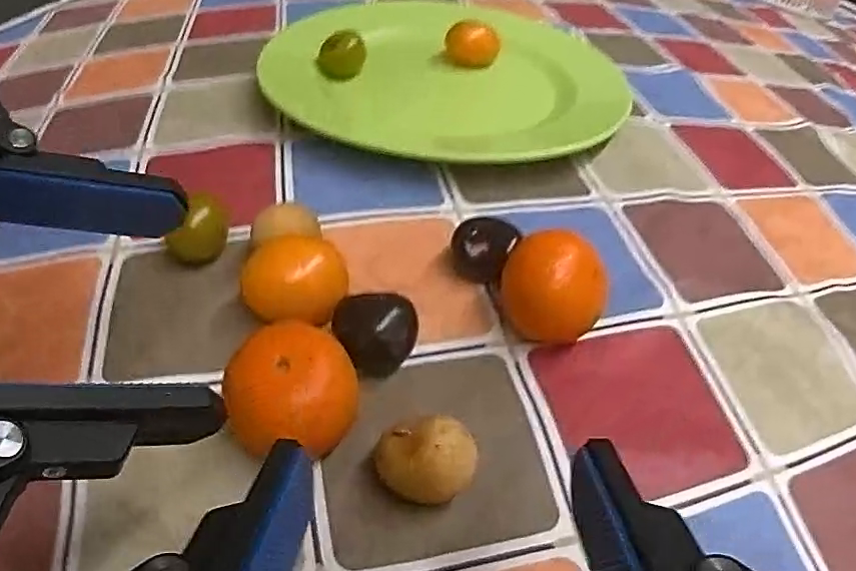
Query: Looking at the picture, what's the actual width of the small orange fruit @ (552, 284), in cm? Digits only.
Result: 3.8
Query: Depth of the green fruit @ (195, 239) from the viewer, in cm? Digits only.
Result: 22.5
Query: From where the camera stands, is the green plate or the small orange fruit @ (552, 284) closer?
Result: small orange fruit
